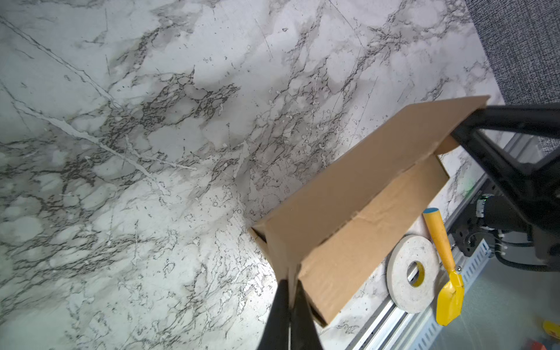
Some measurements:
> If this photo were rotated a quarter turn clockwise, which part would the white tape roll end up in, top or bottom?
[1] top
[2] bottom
2
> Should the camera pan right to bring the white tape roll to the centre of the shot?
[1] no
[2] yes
2
